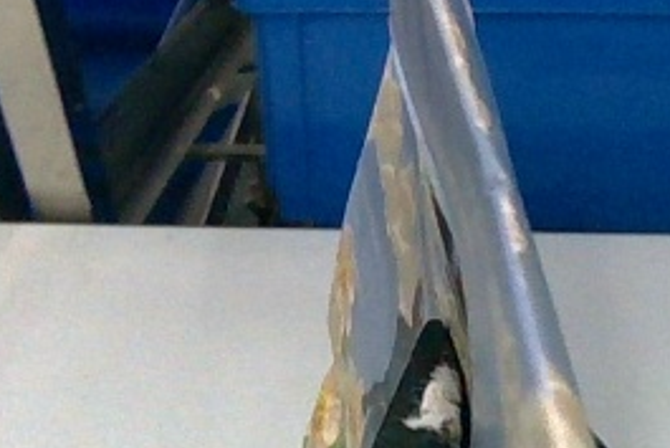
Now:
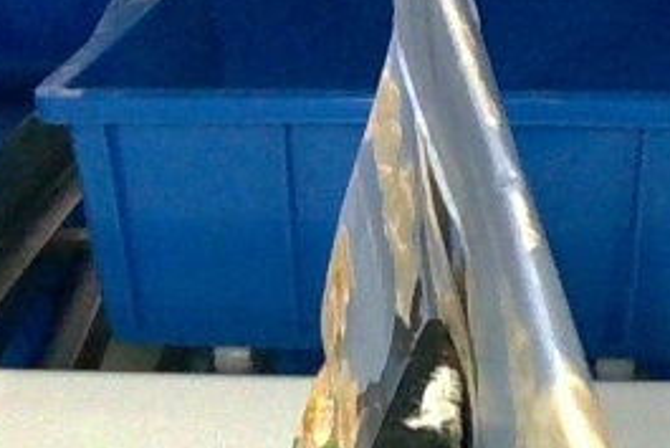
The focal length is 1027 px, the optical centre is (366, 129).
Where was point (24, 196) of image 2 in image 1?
[164, 109]
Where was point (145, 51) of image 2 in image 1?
out of view
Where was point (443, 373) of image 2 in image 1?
on the gripper
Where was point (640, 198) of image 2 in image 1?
out of view
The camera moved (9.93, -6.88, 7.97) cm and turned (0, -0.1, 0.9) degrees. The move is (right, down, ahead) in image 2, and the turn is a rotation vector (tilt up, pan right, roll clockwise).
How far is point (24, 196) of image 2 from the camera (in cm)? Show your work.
Match in image 1: (164, 109)
Lens distortion: small
Without the rotation = (164, 109) rotated by (0, 0.1, -0.9) degrees = (166, 112)
Parallax in x = 166 − 24 = 142 px
Pixels from centre = 166 − 366 = -200 px
Depth = (focal length × move right − pixels from centre × move ahead) ÷ parallax = (1027 × 9.93 − (-200) × 7.97) ÷ 142 = (10198.11 − (-1594)) ÷ 142 = 11792.11 ÷ 142 = 83.0 cm
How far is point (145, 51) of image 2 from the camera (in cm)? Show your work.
Match in image 1: out of view, so can't triangulate
Depth ≈ 70.9 cm
